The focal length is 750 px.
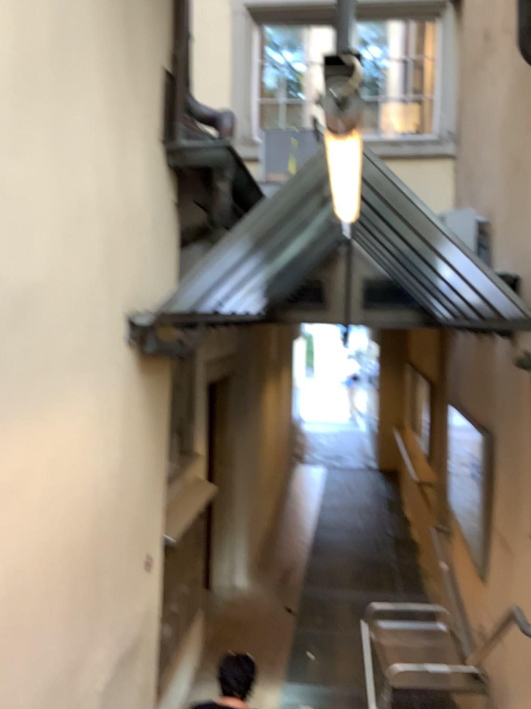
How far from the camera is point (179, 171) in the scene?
3736 millimetres

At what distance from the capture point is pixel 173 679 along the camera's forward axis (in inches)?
174

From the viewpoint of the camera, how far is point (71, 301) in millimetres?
2605

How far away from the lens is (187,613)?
5024 mm

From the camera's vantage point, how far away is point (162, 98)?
3.59 m

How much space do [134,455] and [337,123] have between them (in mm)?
2462

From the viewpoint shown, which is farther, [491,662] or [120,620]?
[491,662]

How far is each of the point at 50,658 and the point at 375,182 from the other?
2351 millimetres

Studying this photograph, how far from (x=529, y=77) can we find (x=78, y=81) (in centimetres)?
216

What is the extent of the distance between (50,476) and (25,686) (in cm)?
65

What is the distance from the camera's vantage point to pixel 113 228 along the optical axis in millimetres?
2973

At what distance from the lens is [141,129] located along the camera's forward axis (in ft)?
10.8

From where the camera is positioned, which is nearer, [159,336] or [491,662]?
[159,336]

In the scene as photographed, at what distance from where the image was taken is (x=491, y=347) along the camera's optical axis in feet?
13.8

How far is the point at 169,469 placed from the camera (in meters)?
4.62

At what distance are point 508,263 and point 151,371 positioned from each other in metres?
1.92

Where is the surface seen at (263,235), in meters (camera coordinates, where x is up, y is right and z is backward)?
(0.59, -0.01, -3.69)

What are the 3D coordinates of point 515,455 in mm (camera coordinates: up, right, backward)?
(-485, 1202, -3655)

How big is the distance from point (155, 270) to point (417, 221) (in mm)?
1231

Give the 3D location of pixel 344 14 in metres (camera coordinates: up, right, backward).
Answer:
(0.55, 0.13, -1.20)
